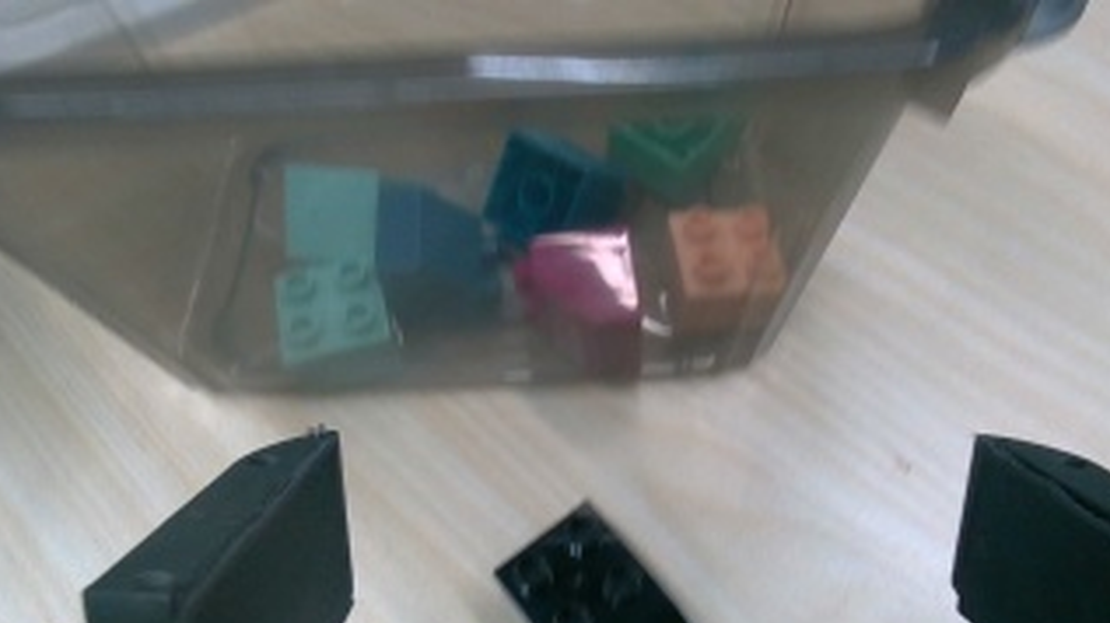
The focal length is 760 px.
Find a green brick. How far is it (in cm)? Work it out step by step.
Pixel: (670, 148)
Opposite edges: (611, 159), (723, 159)
Size in the image = 723 - 611 = 112 px
True size ~ 2.1 cm
Depth = focal length * true size / size in the image = 760 * 2.1 / 112 = 14.2 cm
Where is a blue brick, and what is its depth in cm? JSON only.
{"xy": [555, 190], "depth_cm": 14.9}
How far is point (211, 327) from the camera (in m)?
0.20
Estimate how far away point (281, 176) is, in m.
0.14
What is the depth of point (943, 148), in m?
0.28
